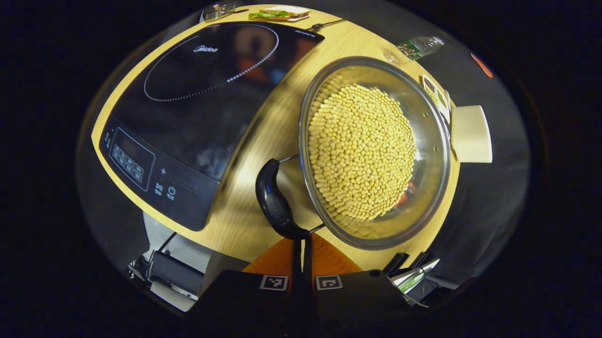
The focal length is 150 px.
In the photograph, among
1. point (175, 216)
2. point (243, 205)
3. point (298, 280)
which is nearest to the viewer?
point (298, 280)

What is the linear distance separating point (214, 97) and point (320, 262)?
18.7cm

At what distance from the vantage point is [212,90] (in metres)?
0.113

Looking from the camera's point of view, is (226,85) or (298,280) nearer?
(298,280)

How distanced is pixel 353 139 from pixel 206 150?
17.2 cm

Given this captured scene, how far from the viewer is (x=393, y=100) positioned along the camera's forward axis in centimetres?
20.5

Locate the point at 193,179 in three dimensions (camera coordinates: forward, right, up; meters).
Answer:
(0.114, -0.099, -0.008)

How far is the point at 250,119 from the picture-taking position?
0.409 feet

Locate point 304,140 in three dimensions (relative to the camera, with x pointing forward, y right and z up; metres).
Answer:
(0.110, 0.004, 0.027)

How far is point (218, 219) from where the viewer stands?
16.7 centimetres

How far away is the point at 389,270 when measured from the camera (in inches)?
10.20

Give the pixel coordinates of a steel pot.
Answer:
(426, 134)

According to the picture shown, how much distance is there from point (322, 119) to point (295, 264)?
174 millimetres

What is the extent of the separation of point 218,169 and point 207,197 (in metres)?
0.033

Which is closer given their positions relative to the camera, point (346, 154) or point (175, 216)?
point (175, 216)

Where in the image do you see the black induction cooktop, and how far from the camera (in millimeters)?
(202, 94), 111 millimeters

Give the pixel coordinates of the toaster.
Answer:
(471, 134)

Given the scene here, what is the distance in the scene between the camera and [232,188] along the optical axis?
0.171 meters

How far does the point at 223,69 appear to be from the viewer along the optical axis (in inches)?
4.42

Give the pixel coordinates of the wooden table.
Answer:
(249, 206)

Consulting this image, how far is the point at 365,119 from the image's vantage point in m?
0.187
